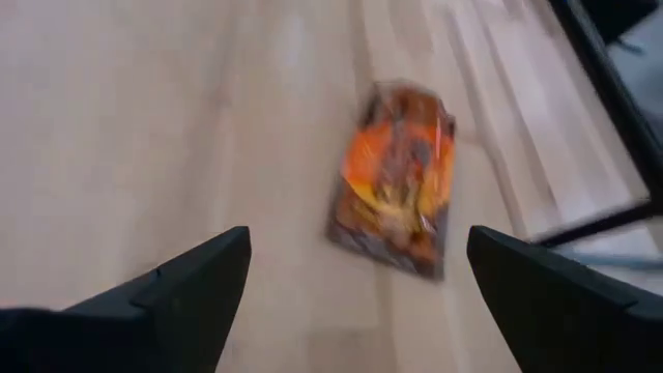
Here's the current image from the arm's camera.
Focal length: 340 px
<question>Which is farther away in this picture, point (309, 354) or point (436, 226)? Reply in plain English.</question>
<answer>Point (436, 226) is deeper.</answer>
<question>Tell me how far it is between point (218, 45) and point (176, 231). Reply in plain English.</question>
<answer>roughly 137 millimetres</answer>
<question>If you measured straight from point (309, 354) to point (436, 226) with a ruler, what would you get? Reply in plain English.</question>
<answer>About 114 millimetres apart.</answer>
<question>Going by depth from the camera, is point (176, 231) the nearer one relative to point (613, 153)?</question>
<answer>Yes</answer>
